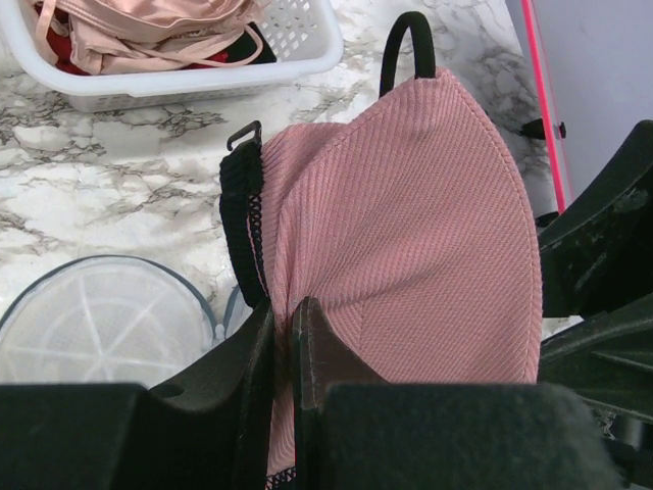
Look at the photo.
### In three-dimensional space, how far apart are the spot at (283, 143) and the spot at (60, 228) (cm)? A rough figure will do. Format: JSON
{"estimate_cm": 30}

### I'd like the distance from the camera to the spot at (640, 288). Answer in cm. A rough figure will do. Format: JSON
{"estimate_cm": 21}

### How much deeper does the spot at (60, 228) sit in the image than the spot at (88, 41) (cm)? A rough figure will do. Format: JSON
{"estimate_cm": 5}

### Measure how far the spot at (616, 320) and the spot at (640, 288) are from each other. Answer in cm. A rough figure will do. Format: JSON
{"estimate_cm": 6}

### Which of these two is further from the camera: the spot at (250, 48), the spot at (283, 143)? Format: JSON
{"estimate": "spot at (250, 48)"}

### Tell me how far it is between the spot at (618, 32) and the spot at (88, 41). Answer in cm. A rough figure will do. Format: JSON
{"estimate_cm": 73}

